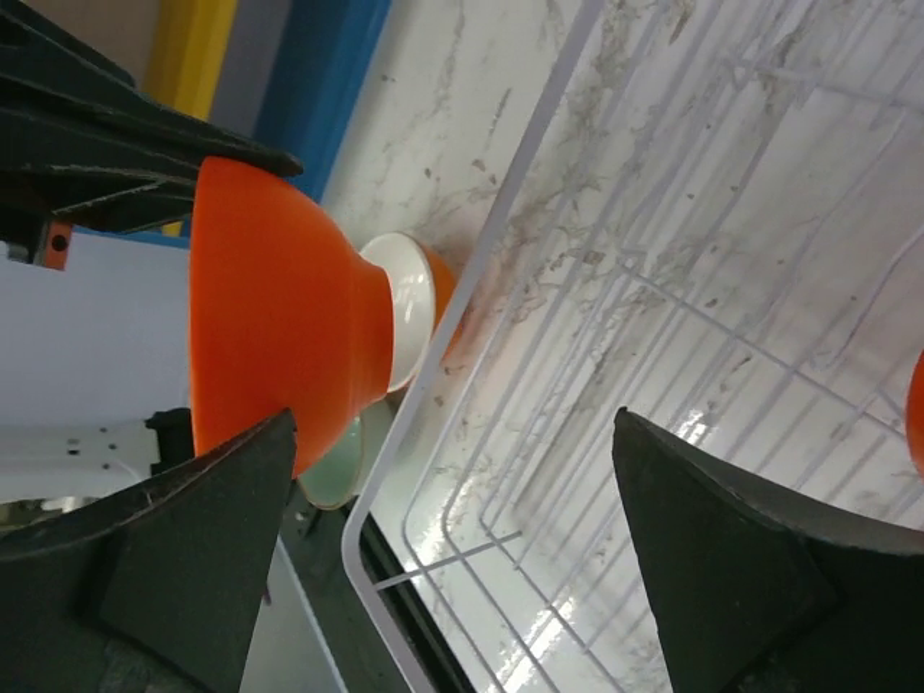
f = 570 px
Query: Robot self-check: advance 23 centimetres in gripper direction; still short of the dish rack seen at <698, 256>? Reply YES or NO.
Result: NO
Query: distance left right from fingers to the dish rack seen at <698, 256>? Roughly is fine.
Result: right by 13 centimetres
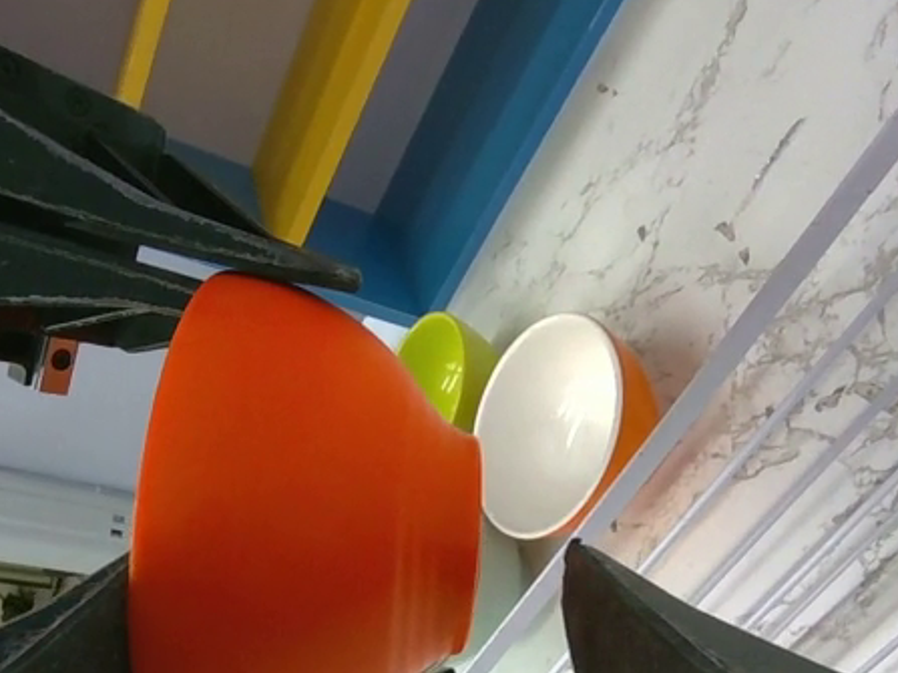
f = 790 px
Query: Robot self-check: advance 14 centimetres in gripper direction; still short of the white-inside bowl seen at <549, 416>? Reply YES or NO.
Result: YES
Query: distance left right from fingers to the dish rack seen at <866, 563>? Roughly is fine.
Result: right by 19 centimetres
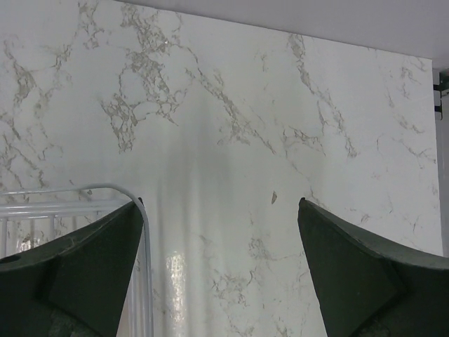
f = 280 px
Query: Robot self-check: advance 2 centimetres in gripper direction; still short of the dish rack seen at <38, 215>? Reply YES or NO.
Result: YES
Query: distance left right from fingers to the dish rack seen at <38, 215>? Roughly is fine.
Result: left by 15 centimetres
